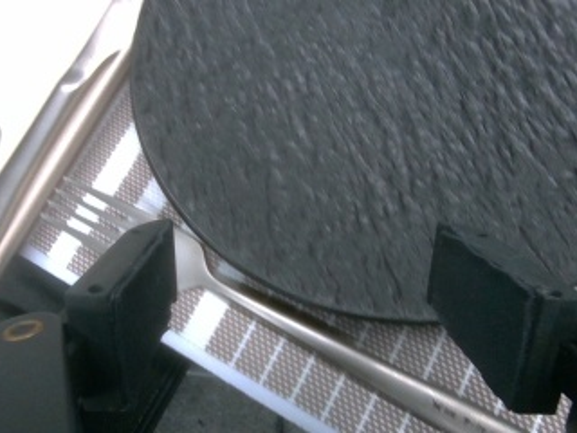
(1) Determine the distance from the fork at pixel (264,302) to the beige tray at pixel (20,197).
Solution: 11 centimeters
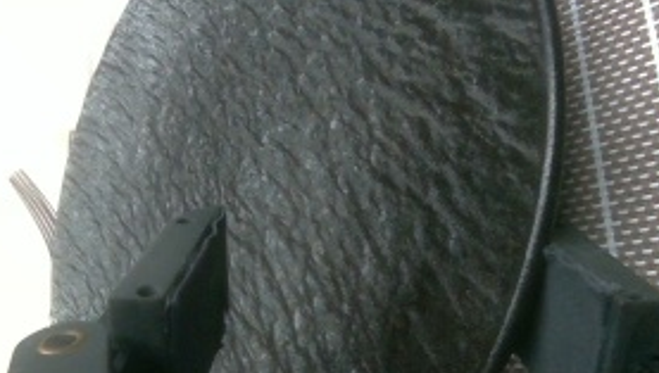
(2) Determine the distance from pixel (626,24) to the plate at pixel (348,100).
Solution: 6 centimeters
